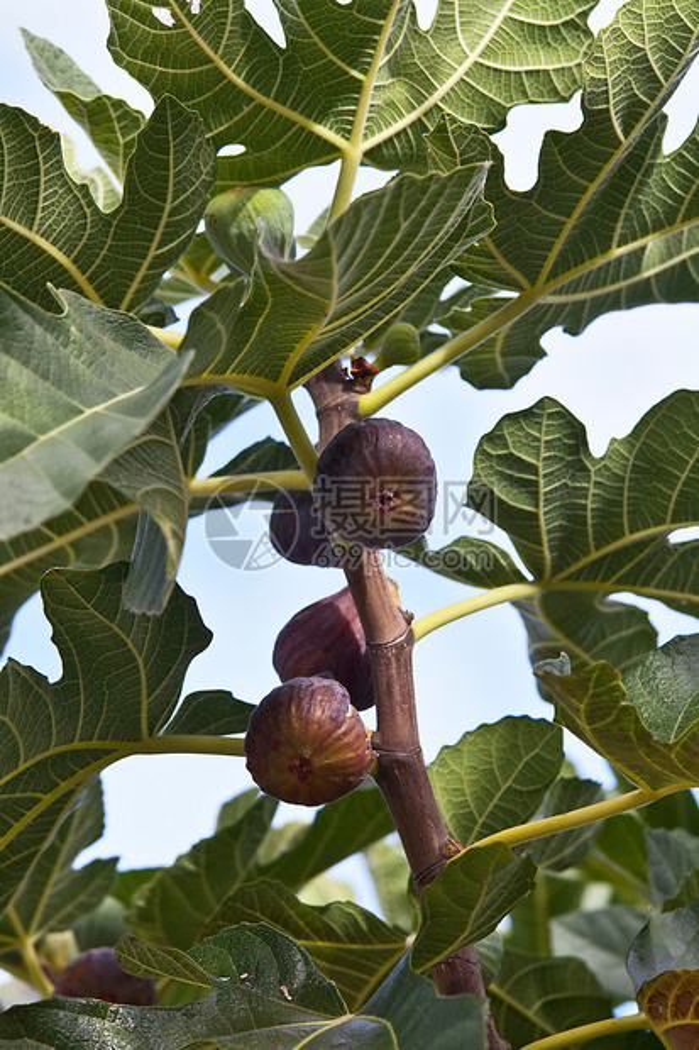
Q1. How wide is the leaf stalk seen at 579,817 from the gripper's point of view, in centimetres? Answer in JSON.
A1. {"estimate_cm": 0.6}

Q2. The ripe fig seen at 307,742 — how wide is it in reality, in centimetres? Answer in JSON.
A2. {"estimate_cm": 4.3}

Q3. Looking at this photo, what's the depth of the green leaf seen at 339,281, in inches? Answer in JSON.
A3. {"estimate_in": 22.1}

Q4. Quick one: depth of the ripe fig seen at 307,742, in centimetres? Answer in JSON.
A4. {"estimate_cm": 57.8}

